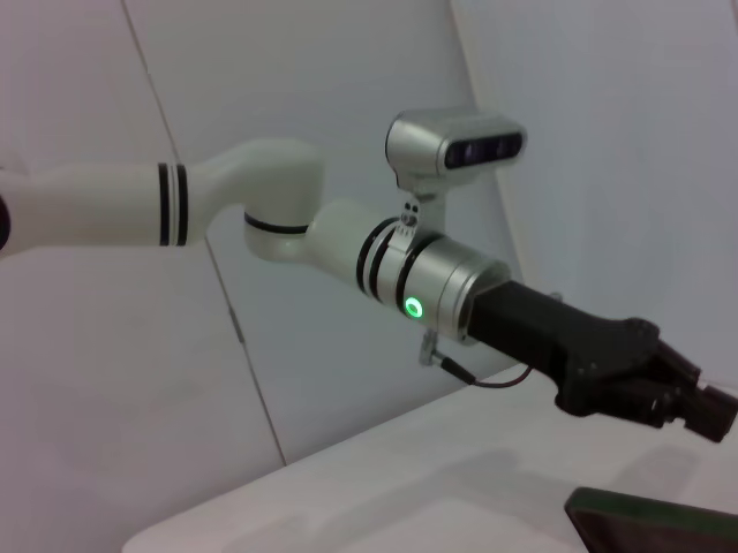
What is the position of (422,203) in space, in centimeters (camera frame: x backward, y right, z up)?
(-49.2, 3.2, 5.3)

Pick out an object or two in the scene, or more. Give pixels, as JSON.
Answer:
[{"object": "case", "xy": [646, 516]}]

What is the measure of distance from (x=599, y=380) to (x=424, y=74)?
0.589 m

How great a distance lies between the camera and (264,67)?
822 mm

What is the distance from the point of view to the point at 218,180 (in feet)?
1.696

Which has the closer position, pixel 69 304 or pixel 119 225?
pixel 119 225

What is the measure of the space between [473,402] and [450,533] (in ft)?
0.915

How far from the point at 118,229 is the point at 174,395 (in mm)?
359

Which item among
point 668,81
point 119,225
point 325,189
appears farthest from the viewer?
point 325,189

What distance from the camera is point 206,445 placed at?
818 mm

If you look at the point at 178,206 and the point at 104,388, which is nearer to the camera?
the point at 178,206

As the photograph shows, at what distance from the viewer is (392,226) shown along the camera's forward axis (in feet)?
1.686

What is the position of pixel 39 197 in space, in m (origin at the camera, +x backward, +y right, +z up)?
(-0.458, -0.219, 0.053)

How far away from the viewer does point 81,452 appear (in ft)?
2.514

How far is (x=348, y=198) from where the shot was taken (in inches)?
34.38

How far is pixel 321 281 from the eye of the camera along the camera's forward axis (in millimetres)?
865

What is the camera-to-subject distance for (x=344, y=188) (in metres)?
0.870

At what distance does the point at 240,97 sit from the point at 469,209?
33.2cm
